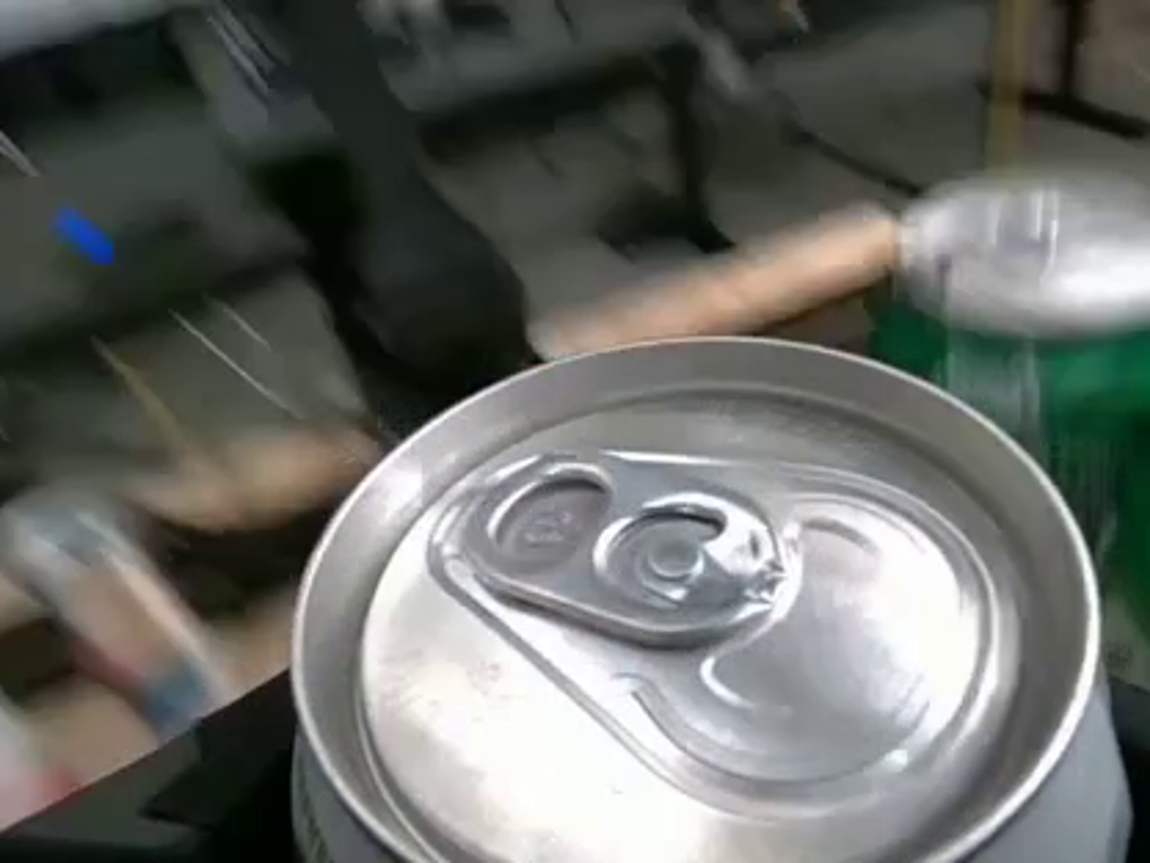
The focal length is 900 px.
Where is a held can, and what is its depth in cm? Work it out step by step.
Pixel: (710, 693)
Edges: (293, 665), (1098, 665)
Apparent size = 1098 - 293 = 805 px
Real size ≈ 6.4 cm
Distance from the camera = focal length × real size / apparent size = 900 × 6.4 / 805 = 7.2 cm
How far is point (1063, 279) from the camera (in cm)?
15.2
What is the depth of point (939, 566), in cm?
7.6
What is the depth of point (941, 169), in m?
2.809
